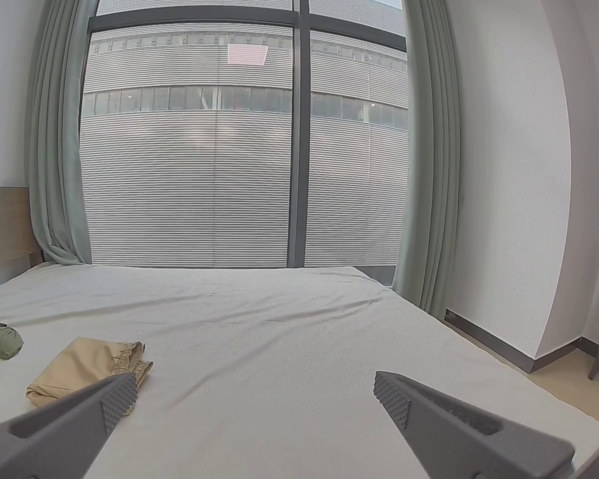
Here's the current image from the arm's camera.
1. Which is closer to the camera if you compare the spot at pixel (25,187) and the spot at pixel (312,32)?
the spot at pixel (25,187)
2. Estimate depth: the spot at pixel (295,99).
1.49 m
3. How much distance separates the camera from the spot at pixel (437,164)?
1.56 m
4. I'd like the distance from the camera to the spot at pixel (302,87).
1.41 m
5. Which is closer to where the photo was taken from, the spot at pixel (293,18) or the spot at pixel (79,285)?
the spot at pixel (79,285)
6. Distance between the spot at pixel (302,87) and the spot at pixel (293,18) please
0.60 m
